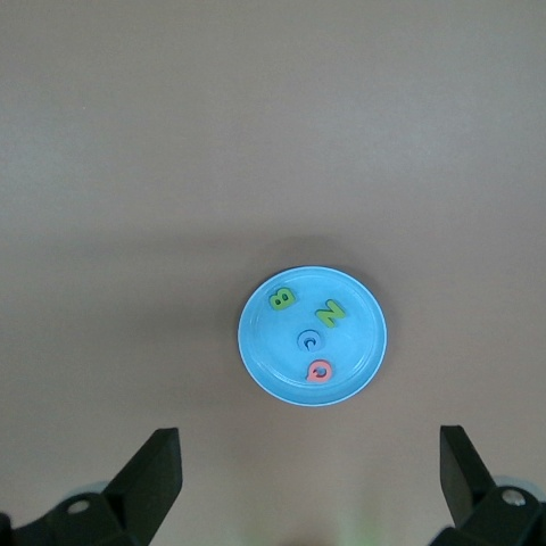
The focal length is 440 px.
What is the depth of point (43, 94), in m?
0.54
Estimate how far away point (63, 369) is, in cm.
61.4
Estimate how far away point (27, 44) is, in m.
0.53
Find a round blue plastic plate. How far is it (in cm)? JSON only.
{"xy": [312, 329], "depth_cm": 60.2}
